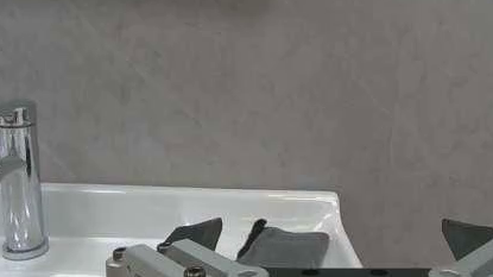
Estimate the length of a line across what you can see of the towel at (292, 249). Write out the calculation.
Actual size: about 9.7 cm
Opposite edges: (246, 240), (323, 256)
Size in pixels = sqrt((323 - 246)^2 + (256 - 240)^2) = 79 px
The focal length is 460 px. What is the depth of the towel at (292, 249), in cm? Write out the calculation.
Distance = focal length * actual size / size in pixels = 460 * 9.7 / 79 = 56.5 cm
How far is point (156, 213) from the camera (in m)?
0.637
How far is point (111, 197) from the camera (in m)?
0.629
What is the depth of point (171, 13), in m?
0.623
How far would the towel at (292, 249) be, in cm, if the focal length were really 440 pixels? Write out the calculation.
Distance = focal length * actual size / size in pixels = 440 * 9.7 / 79 = 54.0 cm
